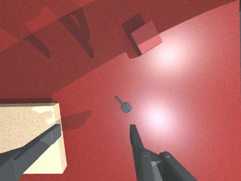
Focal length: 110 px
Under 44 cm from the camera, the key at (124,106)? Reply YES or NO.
YES.
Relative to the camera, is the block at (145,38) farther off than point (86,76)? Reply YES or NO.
NO.
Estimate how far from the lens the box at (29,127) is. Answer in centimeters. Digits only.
28
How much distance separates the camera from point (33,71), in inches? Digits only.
11
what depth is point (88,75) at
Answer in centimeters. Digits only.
28
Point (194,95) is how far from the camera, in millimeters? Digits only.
286
